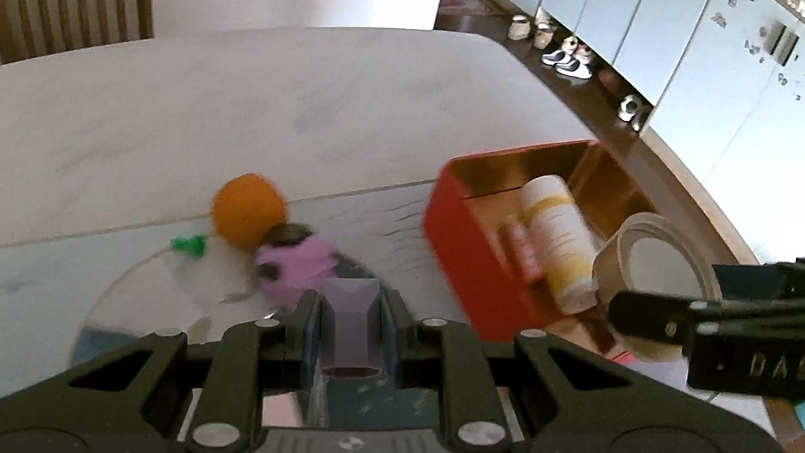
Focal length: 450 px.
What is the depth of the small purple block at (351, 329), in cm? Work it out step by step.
True size ≈ 3.1 cm
Edges: (351, 278), (351, 377)
Size in the image = 377 - 278 = 99 px
Depth = focal length × true size / size in the image = 450 × 3.1 / 99 = 14.1 cm
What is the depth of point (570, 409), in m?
0.060
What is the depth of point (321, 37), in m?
0.550
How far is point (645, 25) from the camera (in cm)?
168.5
